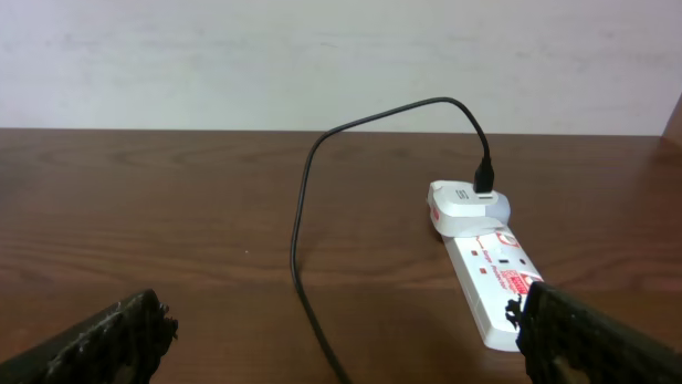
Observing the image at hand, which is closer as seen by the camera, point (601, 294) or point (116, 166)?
point (601, 294)

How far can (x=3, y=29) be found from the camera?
0.525 meters

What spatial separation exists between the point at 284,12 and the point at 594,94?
50.6 cm

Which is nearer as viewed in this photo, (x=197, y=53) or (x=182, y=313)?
(x=182, y=313)

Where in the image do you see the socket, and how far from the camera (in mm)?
(493,281), 296 mm

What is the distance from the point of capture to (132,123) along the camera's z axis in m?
0.604

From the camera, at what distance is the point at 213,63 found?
0.552 meters

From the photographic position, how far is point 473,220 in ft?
1.133

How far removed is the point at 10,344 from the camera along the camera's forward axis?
0.272 m

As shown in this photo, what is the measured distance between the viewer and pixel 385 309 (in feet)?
0.979

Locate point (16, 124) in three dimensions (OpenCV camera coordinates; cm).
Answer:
(-56.3, -11.7, 60.4)

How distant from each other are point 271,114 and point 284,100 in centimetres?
3.4

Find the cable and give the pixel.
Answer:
(295, 236)

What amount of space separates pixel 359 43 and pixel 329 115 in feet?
0.401

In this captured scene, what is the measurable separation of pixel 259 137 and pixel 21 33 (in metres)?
0.383

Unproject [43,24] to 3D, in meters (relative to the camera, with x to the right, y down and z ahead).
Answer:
(-0.445, -0.249, 0.521)

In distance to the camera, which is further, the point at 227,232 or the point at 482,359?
the point at 227,232

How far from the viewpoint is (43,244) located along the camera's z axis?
0.372m

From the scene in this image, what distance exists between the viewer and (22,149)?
0.570 meters
